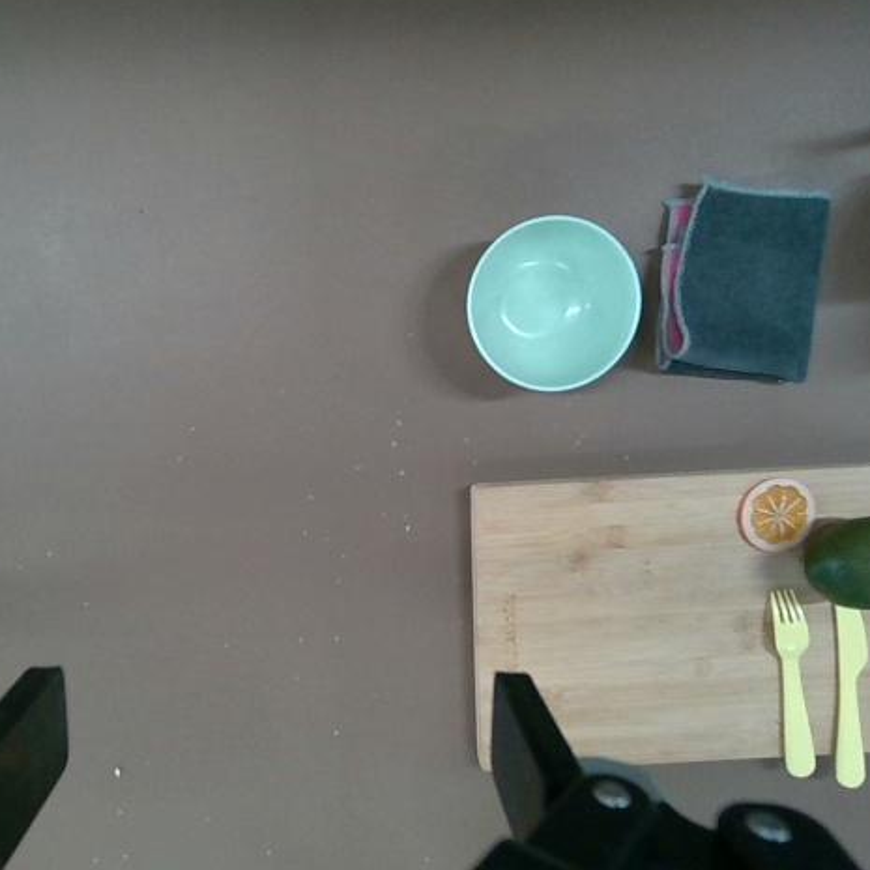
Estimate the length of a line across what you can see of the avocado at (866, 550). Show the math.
True size ~ 6.5 cm
Opposite edges: (866, 517), (866, 609)
Apparent size = 609 - 517 = 92 px
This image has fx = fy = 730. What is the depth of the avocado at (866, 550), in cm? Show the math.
Depth = focal length * true size / apparent size = 730 * 6.5 / 92 = 51.6 cm
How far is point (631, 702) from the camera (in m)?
0.574
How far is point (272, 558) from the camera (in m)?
0.580
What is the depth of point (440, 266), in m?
0.547
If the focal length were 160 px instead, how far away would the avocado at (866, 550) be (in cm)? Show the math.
Depth = focal length * true size / apparent size = 160 * 6.5 / 92 = 11.3 cm
